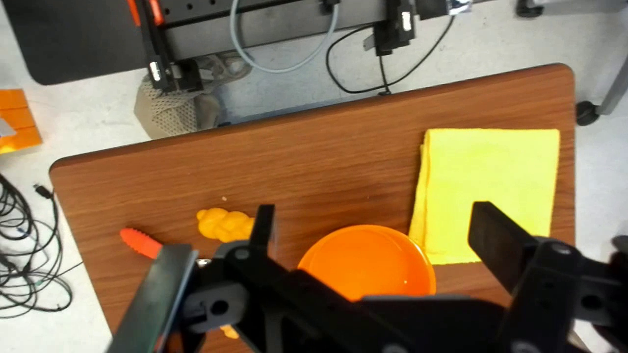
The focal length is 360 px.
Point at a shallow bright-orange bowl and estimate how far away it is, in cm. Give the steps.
Location: (368, 260)
Opposite edges: (297, 267), (427, 257)
Size in pixels = sqrt((427 - 297)**2 + (267 - 257)**2) = 130 px
True size ~ 14.2 cm
Distance from the camera = focal length * true size / size in pixels = 360 * 14.2 / 130 = 39.3 cm
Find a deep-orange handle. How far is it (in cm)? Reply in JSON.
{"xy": [140, 242], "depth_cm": 41.6}
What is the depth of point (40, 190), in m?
1.373
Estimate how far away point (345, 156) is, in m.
0.409
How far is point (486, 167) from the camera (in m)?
0.399
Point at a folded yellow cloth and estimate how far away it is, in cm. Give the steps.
Location: (490, 182)
Opposite edges: (415, 196), (554, 197)
Size in pixels = sqrt((554 - 415)**2 + (197 - 196)**2) = 139 px
True size ~ 15.4 cm
Distance from the camera = focal length * true size / size in pixels = 360 * 15.4 / 139 = 39.9 cm
